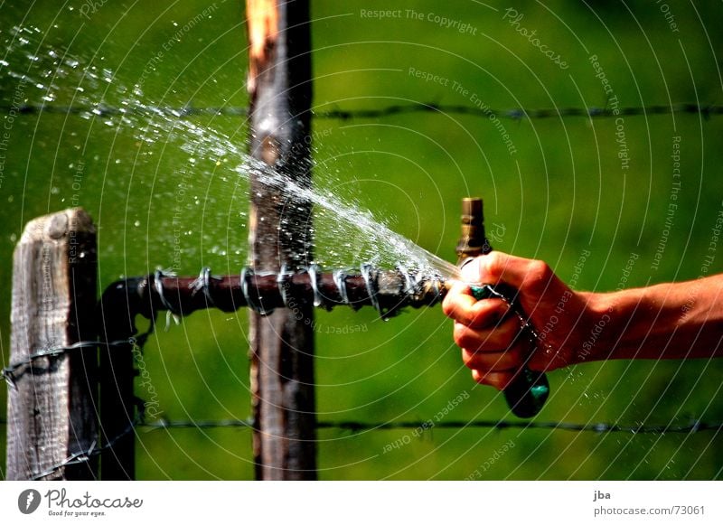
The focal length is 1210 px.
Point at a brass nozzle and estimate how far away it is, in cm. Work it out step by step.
Location: (472, 229)
Endpoints: (471, 256), (473, 197)
Span in the image = sqrt((473 - 471)^2 + (256 - 197)^2) = 59 px
Real span ≈ 5.3 cm
Distance = focal length * real span / span in the image = 1210 * 5.3 / 59 = 108.7 cm
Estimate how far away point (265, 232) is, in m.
1.13
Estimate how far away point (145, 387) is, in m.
1.28
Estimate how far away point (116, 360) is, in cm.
110.0
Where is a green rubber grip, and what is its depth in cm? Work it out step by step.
Location: (527, 379)
Endpoints: (486, 285), (535, 415)
Span in the image = sqrt((535 - 486)^2 + (415 - 285)^2) = 139 px
Real span ≈ 12.6 cm
Distance = focal length * real span / span in the image = 1210 * 12.6 / 139 = 109.7 cm
